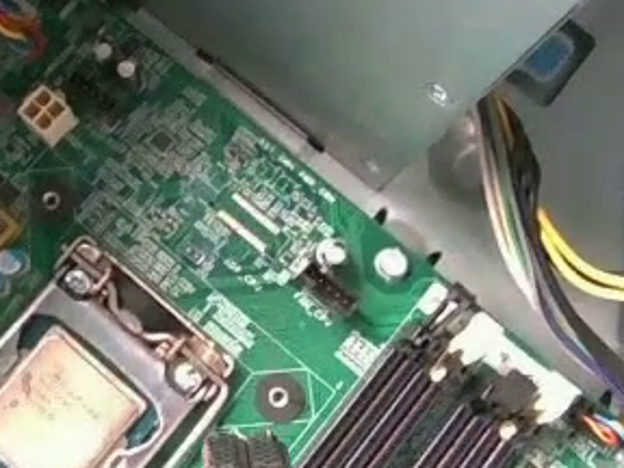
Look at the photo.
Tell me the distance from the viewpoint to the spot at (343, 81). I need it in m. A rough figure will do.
Approximately 0.19 m.
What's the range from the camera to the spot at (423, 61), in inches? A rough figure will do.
Approximately 6 in.
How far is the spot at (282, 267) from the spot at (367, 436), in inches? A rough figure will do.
Approximately 2 in.
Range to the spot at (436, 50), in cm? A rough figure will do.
Approximately 15 cm.
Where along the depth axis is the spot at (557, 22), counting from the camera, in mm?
Approximately 122 mm.
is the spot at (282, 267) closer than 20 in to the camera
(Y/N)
Y.
